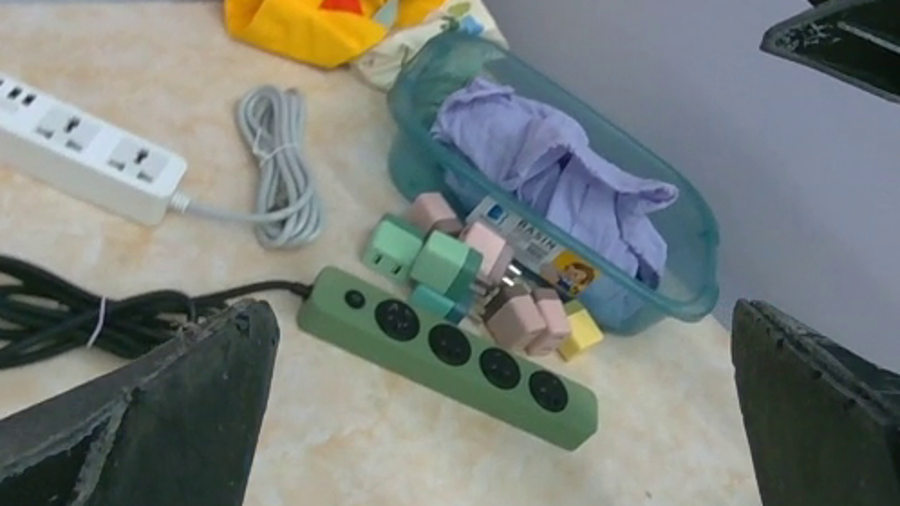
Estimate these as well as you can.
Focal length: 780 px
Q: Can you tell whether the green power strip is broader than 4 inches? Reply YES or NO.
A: NO.
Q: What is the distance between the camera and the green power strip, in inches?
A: Approx. 22.2 inches.
